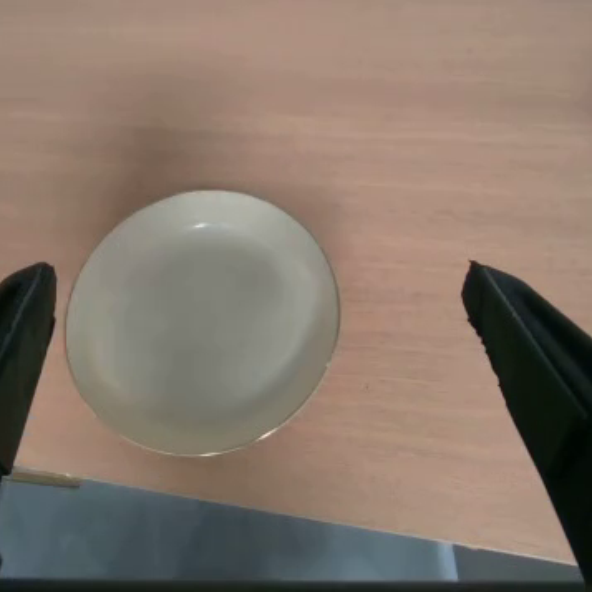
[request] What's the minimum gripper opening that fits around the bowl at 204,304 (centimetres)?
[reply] 14.9 cm
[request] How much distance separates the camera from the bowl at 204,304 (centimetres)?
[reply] 32.1 cm
